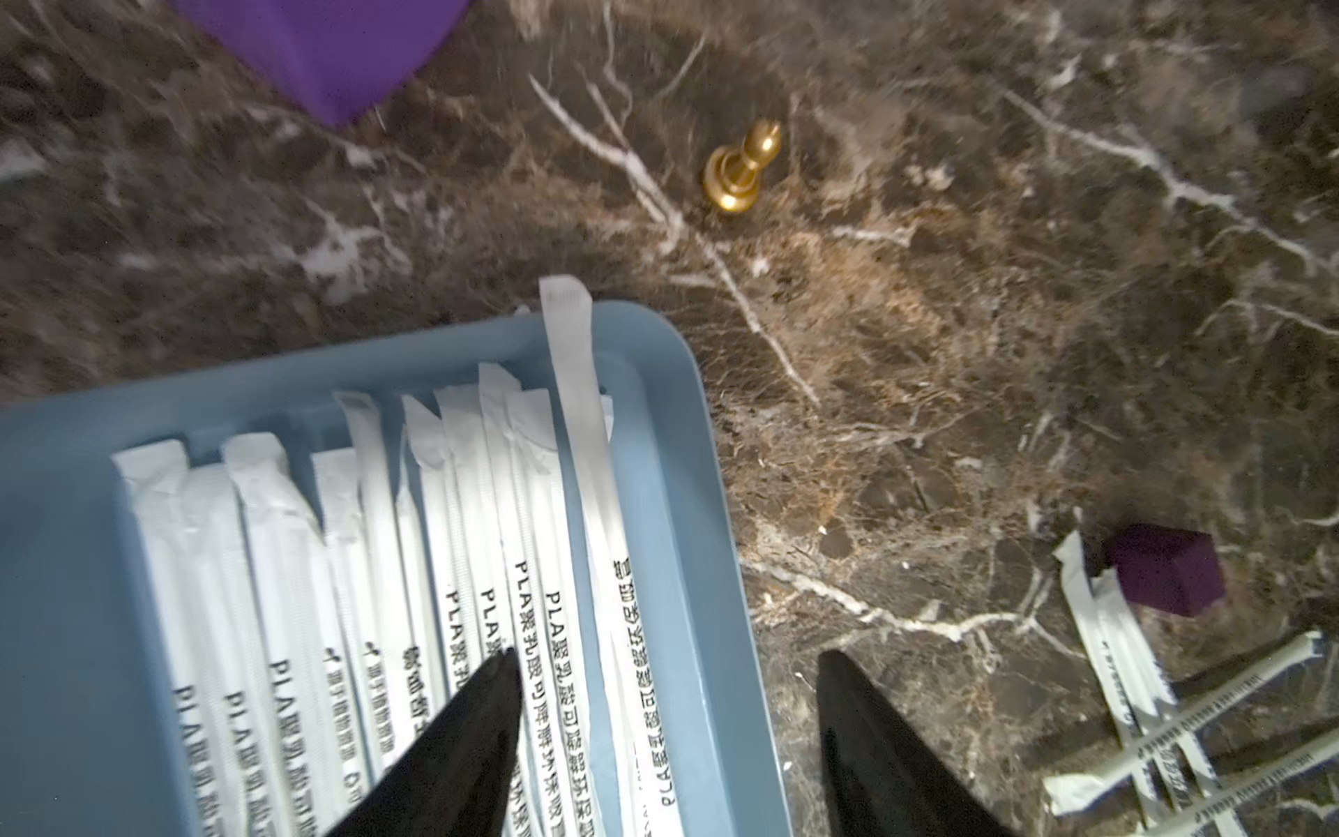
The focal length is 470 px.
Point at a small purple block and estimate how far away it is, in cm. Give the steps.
Location: (1169, 570)
Endpoints: (1158, 609), (1170, 528)
Span in the image = √((1170 − 1158)² + (609 − 528)²) = 82 px
Actual span ≈ 3.8 cm
Distance from the camera = focal length × actual span ÷ span in the image = 470 × 3.8 ÷ 82 = 21.8 cm
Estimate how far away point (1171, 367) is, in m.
0.265
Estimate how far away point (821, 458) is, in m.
0.205
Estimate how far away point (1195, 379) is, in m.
0.269
